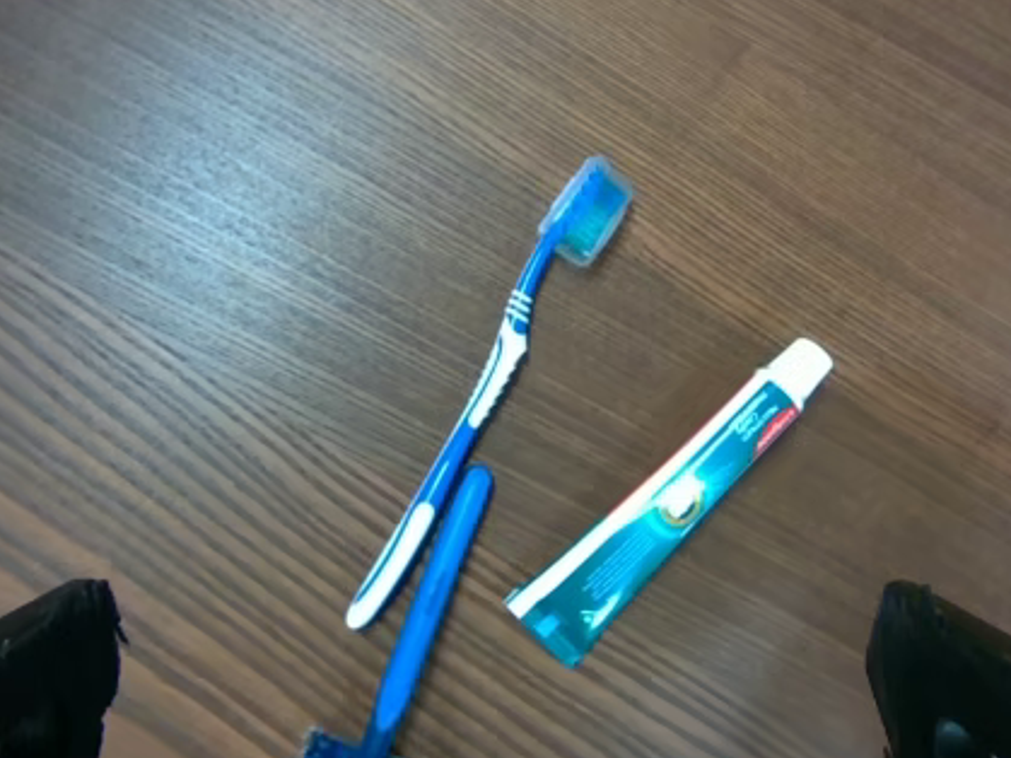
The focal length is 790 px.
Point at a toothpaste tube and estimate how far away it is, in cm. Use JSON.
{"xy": [575, 597], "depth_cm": 27.2}
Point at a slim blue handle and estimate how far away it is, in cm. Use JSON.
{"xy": [457, 534], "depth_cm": 26.7}
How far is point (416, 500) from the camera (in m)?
0.27
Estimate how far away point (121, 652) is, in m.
0.26
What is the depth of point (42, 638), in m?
0.08
